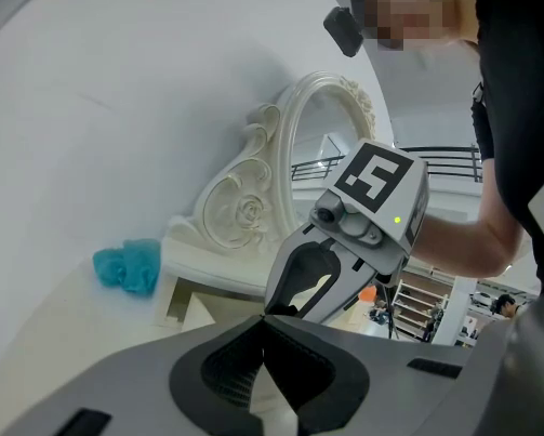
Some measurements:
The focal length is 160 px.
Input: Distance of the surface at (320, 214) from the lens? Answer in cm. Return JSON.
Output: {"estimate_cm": 15.7}
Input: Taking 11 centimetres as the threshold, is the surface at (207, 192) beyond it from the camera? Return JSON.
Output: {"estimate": true}
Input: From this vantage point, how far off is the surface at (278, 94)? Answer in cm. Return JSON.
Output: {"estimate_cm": 38.6}
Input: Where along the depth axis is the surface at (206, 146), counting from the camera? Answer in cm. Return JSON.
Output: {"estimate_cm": 29.3}
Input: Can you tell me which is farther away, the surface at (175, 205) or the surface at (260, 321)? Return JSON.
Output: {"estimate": "surface at (175, 205)"}
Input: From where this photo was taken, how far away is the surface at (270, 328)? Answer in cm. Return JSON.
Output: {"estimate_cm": 8.8}
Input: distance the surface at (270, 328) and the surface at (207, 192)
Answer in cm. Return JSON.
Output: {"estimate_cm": 23.8}
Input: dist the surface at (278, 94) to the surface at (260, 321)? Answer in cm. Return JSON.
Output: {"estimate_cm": 49.2}
